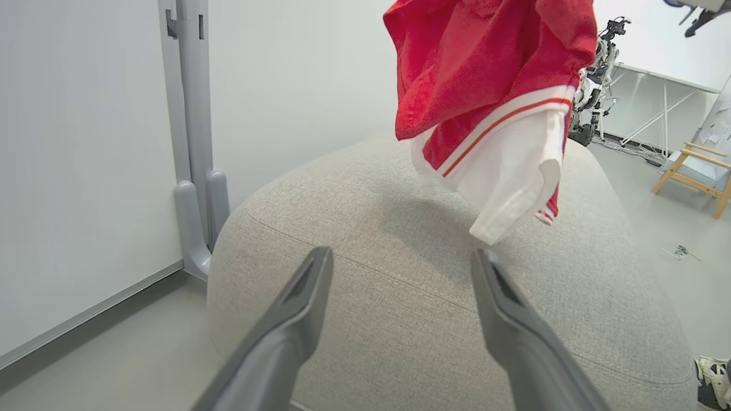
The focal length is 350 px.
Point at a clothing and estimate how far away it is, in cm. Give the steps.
Location: (495, 51)
Opposite edges: (395, 120), (568, 120)
Size in pixels = 568 - 395 = 173 px
Real size ≈ 13.9 cm
Distance = focal length · real size / size in pixels = 350 · 13.9 / 173 = 28.1 cm
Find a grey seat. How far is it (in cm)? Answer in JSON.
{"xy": [401, 384], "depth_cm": 33.6}
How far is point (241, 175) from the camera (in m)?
0.720
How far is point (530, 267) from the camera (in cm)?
35.2
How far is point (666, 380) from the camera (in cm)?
29.1
